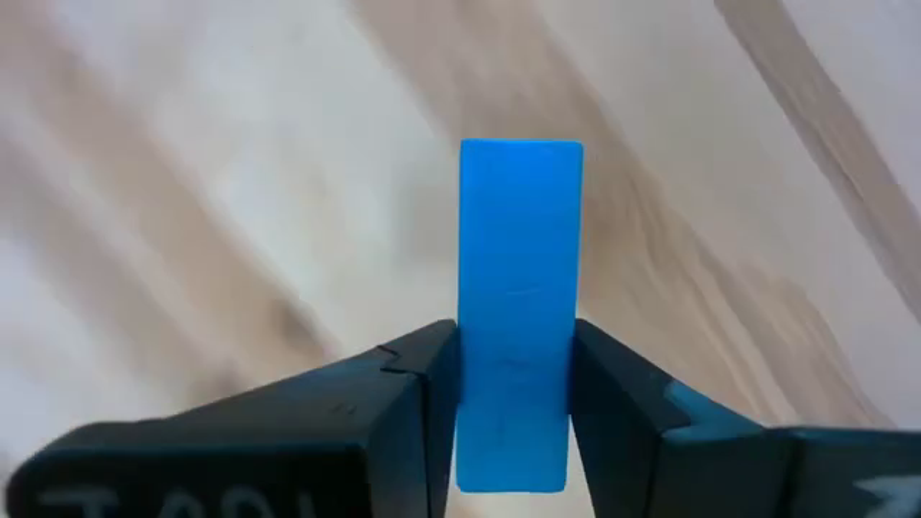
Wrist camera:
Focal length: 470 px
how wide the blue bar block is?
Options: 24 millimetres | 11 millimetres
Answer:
24 millimetres
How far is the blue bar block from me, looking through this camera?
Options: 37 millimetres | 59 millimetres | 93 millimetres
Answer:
93 millimetres
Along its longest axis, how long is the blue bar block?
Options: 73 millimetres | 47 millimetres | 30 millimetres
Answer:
73 millimetres
